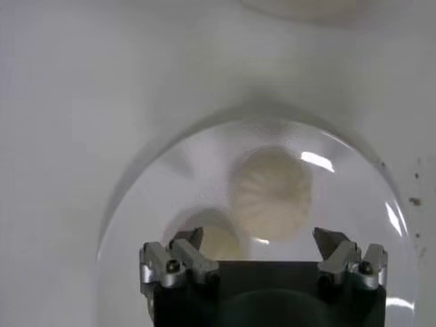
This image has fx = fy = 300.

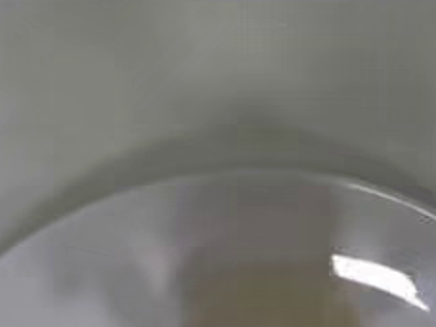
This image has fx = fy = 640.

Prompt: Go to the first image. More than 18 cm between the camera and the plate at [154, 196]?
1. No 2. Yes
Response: 2.

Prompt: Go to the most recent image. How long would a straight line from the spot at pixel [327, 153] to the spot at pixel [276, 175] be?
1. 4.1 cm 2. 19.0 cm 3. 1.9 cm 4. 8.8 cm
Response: 1.

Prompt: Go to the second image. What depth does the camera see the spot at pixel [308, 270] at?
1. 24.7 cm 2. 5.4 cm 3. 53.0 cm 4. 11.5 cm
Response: 1.

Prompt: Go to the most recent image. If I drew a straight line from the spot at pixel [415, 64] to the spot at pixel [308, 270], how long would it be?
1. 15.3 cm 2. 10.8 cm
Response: 2.

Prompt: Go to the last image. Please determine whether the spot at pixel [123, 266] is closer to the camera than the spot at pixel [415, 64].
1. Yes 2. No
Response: 1.

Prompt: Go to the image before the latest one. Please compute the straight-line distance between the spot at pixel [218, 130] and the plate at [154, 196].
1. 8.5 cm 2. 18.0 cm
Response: 1.

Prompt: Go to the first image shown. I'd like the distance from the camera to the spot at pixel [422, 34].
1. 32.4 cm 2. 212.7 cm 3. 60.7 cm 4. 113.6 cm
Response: 1.

